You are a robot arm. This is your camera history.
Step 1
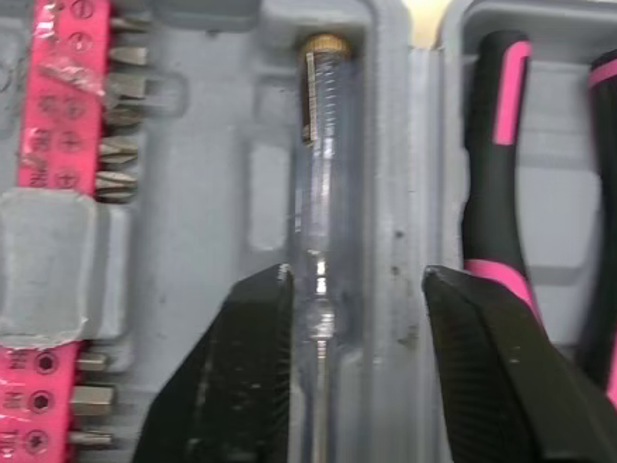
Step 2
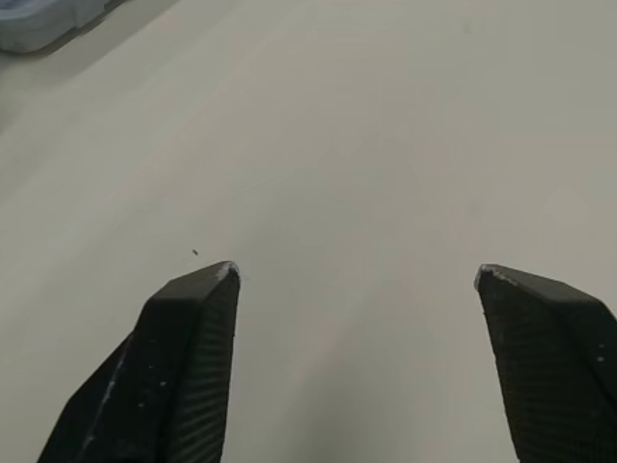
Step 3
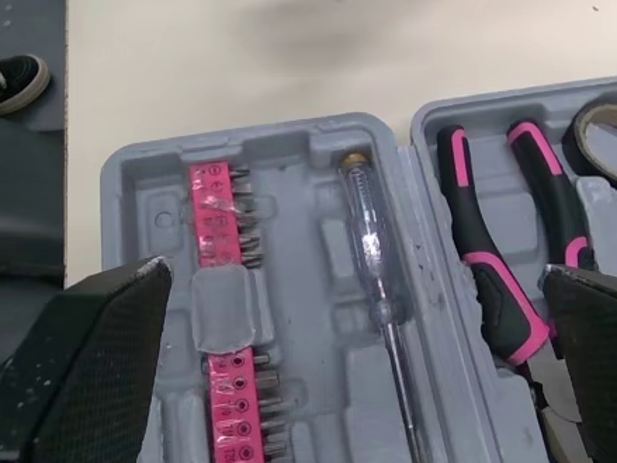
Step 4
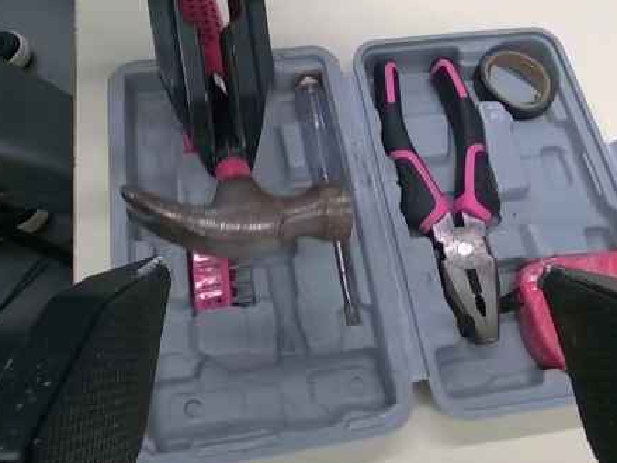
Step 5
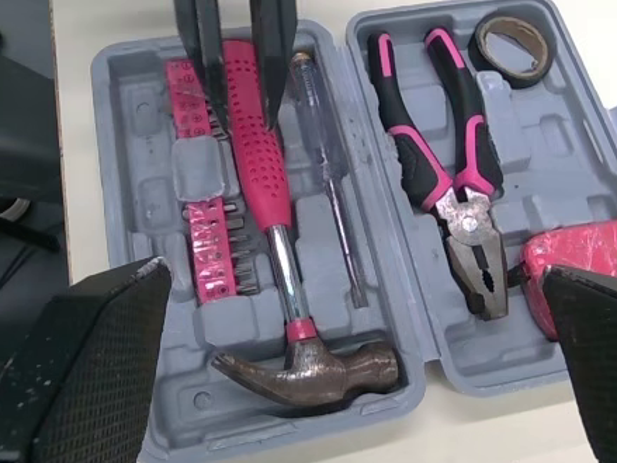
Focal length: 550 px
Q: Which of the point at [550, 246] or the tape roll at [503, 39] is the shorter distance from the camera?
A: The point at [550, 246]
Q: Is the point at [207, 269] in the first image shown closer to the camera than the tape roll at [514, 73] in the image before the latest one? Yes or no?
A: Yes
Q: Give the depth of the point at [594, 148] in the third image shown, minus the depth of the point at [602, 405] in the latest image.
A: 0.153 metres
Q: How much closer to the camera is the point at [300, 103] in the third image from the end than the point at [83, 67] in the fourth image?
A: 0.052 metres
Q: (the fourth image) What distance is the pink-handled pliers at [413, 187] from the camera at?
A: About 0.266 metres
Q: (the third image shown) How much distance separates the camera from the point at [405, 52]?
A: About 0.269 metres
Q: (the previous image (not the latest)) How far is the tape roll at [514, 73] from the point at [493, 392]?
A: About 0.182 metres
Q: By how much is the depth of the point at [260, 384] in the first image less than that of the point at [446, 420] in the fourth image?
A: 0.177 metres
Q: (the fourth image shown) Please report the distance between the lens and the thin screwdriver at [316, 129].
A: About 0.283 metres
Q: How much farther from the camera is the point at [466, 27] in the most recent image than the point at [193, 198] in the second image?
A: 0.115 metres
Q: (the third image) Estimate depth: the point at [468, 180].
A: About 0.218 metres
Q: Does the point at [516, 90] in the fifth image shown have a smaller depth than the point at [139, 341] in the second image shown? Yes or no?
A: No
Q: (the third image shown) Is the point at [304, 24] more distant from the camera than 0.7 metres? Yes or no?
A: No
